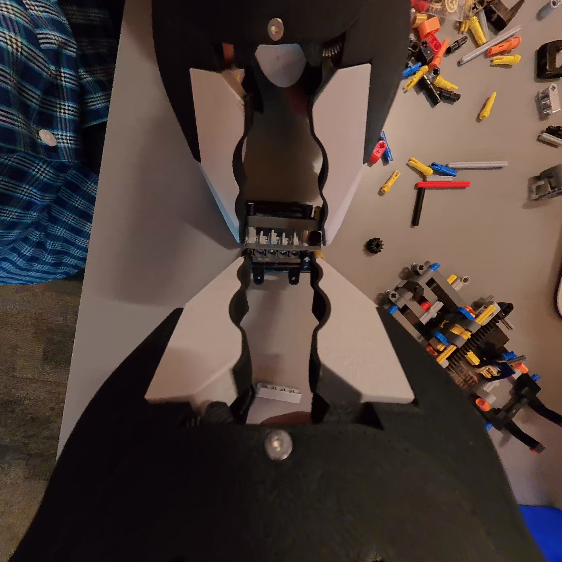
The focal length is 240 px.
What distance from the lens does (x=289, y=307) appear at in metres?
0.198

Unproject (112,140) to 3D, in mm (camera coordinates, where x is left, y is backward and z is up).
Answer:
(121, -169, 101)

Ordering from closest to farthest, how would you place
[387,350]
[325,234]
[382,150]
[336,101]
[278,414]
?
1. [387,350]
2. [336,101]
3. [325,234]
4. [382,150]
5. [278,414]

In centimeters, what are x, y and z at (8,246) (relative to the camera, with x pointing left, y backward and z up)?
(24.4, -21.1, 3.1)

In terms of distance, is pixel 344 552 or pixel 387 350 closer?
pixel 344 552

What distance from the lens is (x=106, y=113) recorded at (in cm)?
24.3

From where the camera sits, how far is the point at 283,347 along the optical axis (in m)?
0.201

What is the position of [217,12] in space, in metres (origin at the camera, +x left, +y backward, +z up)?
(0.024, -0.087, 0.099)

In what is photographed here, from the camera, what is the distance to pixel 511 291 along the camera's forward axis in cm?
22.0

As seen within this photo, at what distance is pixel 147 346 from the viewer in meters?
0.076

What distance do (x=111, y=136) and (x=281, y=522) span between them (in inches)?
9.00

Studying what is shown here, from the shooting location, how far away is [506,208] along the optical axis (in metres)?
0.210

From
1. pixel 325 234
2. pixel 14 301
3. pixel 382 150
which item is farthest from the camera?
pixel 14 301

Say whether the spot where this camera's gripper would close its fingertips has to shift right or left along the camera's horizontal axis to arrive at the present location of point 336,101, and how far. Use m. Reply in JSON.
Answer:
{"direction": "right", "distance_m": 0.025}

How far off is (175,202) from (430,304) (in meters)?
0.223

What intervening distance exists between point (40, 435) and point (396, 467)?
138.6 centimetres

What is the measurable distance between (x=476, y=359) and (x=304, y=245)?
19.0 cm

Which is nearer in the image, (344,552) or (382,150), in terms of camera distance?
(344,552)

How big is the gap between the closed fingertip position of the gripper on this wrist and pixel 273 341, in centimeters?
8.2

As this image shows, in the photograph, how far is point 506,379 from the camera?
0.753 ft

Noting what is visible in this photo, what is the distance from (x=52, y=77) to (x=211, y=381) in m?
0.236

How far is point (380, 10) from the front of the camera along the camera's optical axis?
0.283 feet

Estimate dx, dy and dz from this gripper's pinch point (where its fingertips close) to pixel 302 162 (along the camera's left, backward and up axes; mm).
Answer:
(-16, -34, 79)

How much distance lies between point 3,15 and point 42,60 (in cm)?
2.0

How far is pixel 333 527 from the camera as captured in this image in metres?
0.039

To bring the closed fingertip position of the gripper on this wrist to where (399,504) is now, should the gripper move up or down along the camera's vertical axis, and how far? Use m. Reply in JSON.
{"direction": "down", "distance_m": 0.054}
